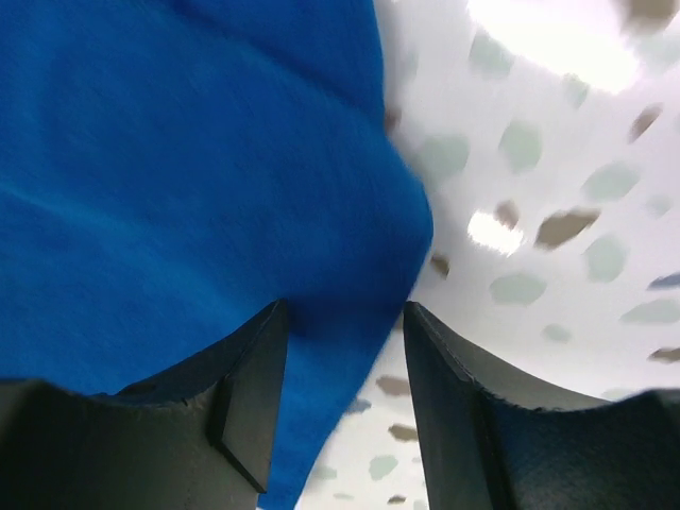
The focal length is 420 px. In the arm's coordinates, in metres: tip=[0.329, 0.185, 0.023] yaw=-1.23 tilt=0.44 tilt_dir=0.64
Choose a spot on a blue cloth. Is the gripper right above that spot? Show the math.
Blue cloth: pixel (202, 170)
Spot straight below the gripper: (347, 300)
Gap right in the image ~ -0.047 m
Gap up in the image ~ 0.049 m
Image right, in the arm's axes = (cos(yaw), sin(yaw)) = (cos(-1.23), sin(-1.23)) = (0.334, -0.942)
Image up, in the arm's axes = (-sin(yaw), cos(yaw)) = (0.942, 0.334)
Move = gap right * image right + gap up * image up = -0.047 * (0.334, -0.942) + 0.049 * (0.942, 0.334) = (0.030, 0.061) m
Target = tip + move = (0.329, 0.185) + (0.030, 0.061) = (0.359, 0.246) m
Length of the move = sqrt(0.030**2 + 0.061**2) = 0.068 m
Lined up (within 0.02 m)? 0.068 >= 0.02, so no
